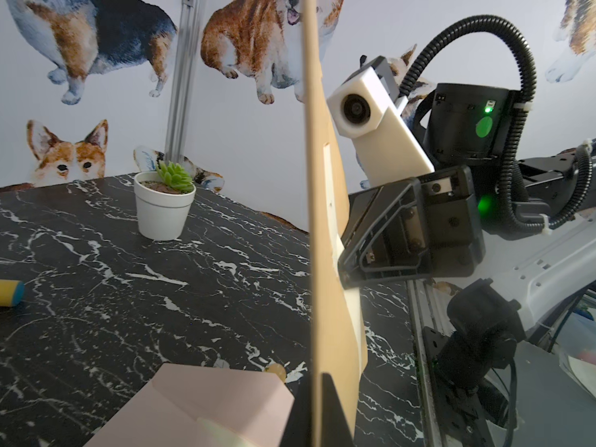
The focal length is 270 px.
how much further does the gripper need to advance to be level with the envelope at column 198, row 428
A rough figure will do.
8 cm
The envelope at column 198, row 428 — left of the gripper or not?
yes
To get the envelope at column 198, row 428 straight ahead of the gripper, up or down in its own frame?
down
